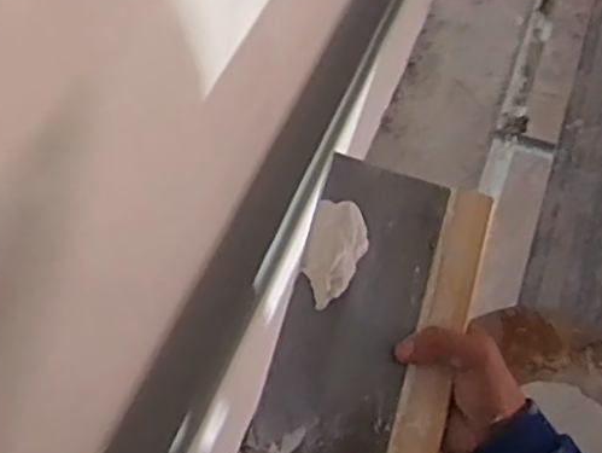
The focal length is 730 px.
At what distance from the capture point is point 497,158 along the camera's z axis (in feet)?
7.11

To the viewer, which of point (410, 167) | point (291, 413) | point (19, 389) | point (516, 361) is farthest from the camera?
point (516, 361)

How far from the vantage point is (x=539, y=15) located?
1.77m

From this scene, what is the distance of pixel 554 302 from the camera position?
165.5 centimetres

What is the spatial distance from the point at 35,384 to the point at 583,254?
1.43 m

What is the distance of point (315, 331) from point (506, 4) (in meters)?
0.77

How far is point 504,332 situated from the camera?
5.168 feet

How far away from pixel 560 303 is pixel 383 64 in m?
0.69

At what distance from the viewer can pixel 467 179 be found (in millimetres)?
903

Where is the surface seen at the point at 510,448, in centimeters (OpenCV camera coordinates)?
(13.2, 13.9, 44.9)

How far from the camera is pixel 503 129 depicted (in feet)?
6.60

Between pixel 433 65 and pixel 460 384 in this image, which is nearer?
pixel 460 384

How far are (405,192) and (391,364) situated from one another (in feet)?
0.37

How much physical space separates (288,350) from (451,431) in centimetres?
11.6

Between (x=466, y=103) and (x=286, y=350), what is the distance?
24.27 inches

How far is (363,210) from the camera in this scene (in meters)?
0.48

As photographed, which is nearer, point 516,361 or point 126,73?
point 126,73

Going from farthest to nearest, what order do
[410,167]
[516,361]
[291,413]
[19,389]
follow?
[516,361] > [410,167] > [19,389] > [291,413]

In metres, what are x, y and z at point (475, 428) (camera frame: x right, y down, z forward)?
(0.110, 0.127, 0.452)

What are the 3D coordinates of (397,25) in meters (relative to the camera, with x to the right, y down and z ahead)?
(0.203, -0.420, 1.522)

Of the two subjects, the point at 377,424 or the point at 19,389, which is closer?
the point at 377,424

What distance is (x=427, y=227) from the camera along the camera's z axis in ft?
1.58

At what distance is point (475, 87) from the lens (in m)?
0.98
